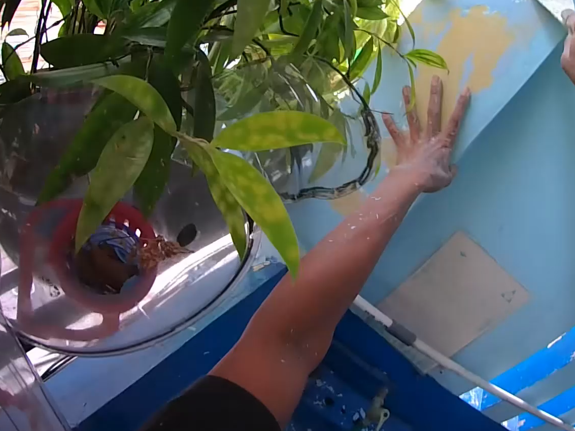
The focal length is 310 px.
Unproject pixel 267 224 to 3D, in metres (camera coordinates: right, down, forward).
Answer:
(-0.007, 0.003, 0.108)

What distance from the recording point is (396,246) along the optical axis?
0.622 meters

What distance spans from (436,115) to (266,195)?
395mm

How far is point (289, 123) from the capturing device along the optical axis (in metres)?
0.127

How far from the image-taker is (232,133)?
0.120m

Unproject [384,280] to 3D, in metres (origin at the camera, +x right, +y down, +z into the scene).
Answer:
(0.205, 0.145, 0.647)

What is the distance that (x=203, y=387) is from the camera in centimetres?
19.5

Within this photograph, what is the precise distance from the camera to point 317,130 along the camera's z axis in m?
0.132

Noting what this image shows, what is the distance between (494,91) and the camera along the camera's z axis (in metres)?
0.352

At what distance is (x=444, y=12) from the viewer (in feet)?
1.159

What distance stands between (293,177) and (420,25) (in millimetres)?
399

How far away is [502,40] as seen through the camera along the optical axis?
0.319 metres

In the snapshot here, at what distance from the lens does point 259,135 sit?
12.3 centimetres

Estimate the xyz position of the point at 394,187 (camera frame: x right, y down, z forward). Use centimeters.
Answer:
(12.4, -3.3, 34.6)
